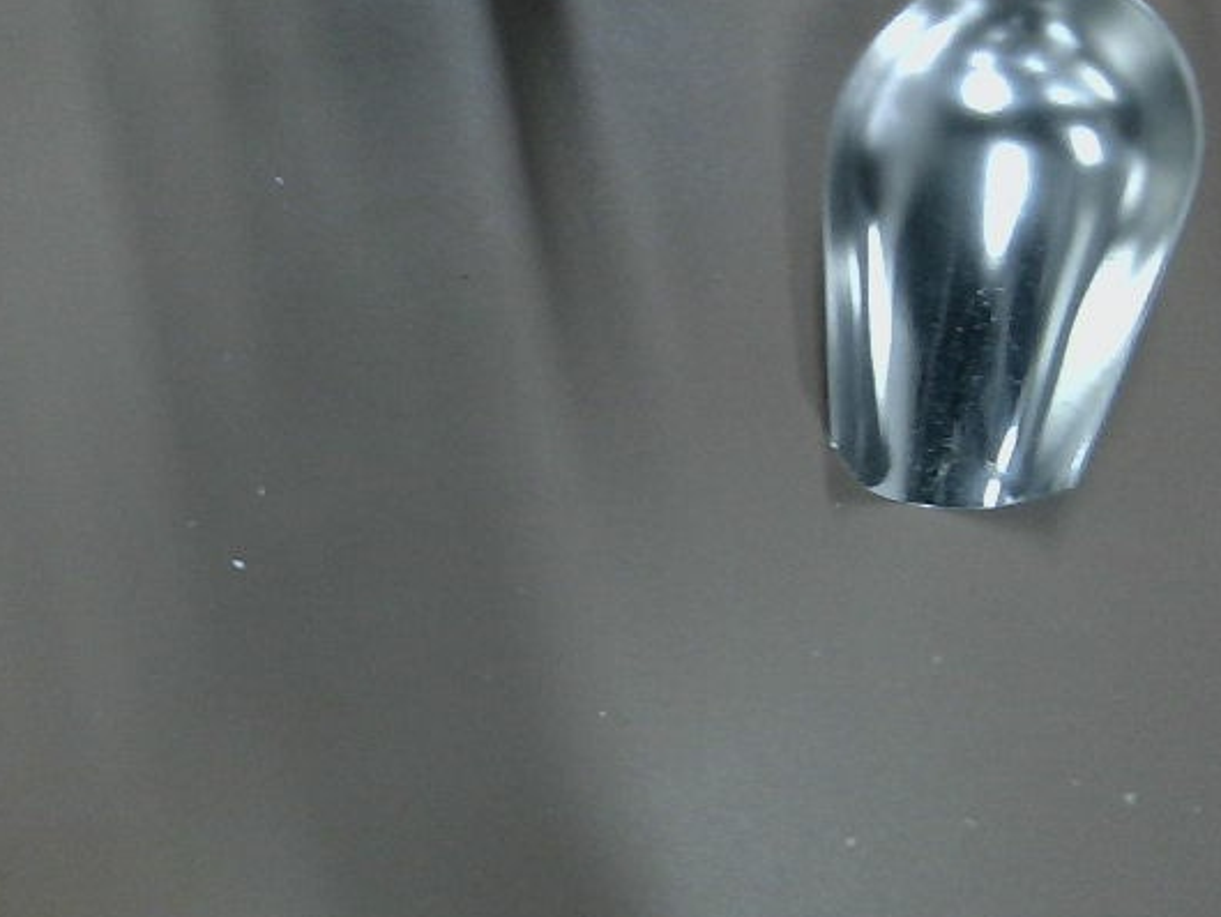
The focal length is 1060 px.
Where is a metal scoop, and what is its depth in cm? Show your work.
Position in the image: (1017, 146)
Opposite edges: (831, 133), (1164, 262)
Apparent span = √((1164 − 831)² + (262 − 133)²) = 357 px
Real span ≈ 10.0 cm
Distance from the camera = focal length × real span / apparent span = 1060 × 10.0 / 357 = 29.7 cm
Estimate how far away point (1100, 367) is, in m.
0.302
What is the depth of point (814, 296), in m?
0.323
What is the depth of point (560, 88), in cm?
32.7
